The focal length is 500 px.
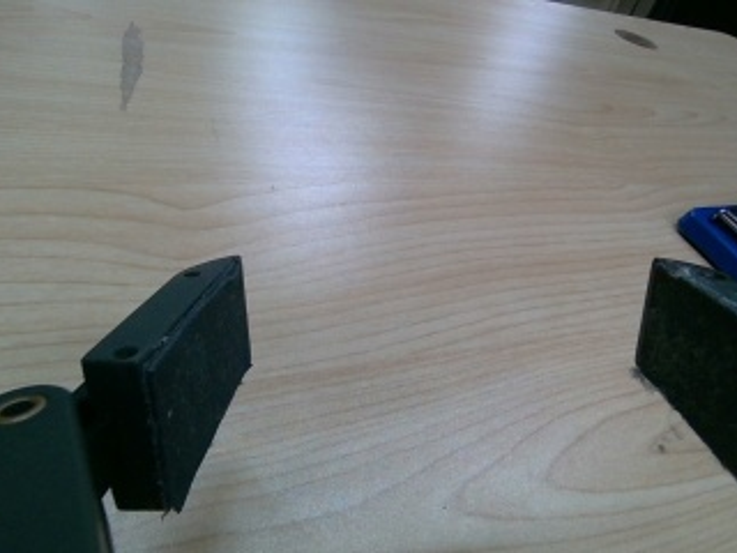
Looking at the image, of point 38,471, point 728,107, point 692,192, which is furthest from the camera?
point 728,107

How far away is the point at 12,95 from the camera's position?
201 mm

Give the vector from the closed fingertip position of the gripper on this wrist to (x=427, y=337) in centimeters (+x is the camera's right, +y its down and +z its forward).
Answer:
(0.3, 1.2, 4.4)

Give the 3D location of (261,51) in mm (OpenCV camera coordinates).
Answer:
(-59, -124, 279)

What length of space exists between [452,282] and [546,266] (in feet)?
0.150

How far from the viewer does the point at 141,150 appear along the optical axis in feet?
0.635

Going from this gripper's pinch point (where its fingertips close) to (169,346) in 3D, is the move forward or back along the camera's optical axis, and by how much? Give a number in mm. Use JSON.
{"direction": "back", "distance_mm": 44}

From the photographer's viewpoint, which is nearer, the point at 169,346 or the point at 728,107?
the point at 169,346

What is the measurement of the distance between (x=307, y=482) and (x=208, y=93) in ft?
0.613

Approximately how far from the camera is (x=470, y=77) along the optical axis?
12.70 inches

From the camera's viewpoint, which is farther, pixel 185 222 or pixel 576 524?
pixel 185 222

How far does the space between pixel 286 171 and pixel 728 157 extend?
1.007 feet

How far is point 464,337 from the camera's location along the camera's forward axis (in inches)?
6.31

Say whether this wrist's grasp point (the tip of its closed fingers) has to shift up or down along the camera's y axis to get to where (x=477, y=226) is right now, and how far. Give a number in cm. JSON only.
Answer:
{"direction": "up", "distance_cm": 2.8}

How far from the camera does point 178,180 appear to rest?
0.186m

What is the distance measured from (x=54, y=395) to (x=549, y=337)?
14.5 centimetres

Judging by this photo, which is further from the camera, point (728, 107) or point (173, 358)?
point (728, 107)

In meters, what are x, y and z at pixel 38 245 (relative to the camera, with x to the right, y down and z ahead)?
(-0.097, -0.009, 0.151)

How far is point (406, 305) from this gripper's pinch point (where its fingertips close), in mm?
52

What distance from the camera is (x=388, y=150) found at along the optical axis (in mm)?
232

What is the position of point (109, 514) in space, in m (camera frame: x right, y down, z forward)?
(-0.053, 0.049, 0.105)

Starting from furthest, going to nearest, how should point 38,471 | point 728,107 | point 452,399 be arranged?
1. point 728,107
2. point 452,399
3. point 38,471

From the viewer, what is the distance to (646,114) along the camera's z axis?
350 mm

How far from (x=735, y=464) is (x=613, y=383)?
91 millimetres

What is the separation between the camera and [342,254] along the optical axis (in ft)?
0.577

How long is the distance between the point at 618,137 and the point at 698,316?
0.269m

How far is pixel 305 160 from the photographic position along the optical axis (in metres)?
0.213
